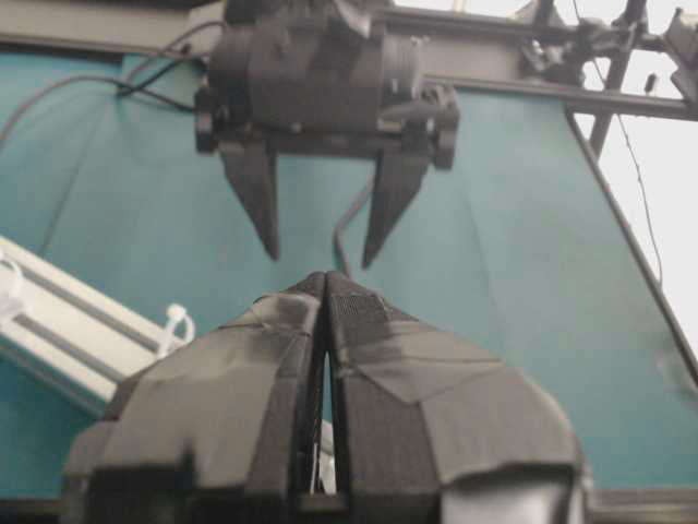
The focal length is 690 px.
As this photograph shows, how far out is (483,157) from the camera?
26.07 inches

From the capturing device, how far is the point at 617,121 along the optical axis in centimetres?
74.6

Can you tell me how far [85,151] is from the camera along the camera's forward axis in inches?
23.38

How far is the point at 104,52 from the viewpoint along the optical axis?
27.97 inches

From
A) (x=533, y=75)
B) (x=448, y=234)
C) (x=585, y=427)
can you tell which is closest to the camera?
(x=585, y=427)

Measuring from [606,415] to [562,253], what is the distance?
15.7 cm

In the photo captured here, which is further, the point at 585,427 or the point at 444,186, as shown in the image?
the point at 444,186

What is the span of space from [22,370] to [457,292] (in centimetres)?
30.6

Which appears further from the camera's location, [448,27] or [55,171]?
[448,27]

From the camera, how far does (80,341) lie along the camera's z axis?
0.420m

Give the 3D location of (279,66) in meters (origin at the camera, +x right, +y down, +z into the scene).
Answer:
(-0.025, -0.084, 0.308)

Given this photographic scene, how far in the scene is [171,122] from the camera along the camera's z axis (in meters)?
0.640

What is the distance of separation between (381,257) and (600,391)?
18.6 cm

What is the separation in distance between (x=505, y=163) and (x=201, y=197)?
289 millimetres

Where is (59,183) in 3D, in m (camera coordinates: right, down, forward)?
(-0.223, -0.058, 0.560)

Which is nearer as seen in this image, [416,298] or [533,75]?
[416,298]

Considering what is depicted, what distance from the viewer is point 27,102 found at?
2.039 ft

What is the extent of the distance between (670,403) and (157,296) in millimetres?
362

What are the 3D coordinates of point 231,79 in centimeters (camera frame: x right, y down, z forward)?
(-4.7, -8.1, 31.6)

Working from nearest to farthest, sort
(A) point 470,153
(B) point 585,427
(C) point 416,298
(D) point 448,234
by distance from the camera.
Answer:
(B) point 585,427
(C) point 416,298
(D) point 448,234
(A) point 470,153

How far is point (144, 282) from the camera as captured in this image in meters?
0.496

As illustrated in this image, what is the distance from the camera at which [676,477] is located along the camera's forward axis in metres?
0.432

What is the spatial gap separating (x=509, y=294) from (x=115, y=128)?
0.373 m
